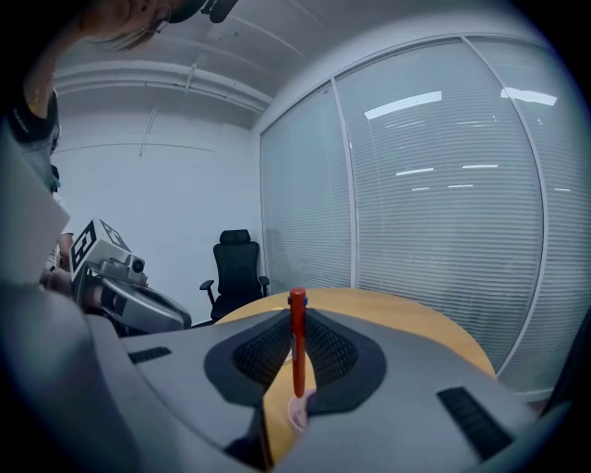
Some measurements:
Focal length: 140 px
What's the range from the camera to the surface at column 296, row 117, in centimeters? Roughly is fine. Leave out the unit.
110
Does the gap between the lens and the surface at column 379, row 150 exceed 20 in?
Yes
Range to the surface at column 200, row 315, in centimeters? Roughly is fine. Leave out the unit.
136
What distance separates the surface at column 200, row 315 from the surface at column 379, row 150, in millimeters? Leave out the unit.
2301
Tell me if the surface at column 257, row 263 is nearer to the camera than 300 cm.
Yes
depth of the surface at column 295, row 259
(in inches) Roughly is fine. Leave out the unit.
51
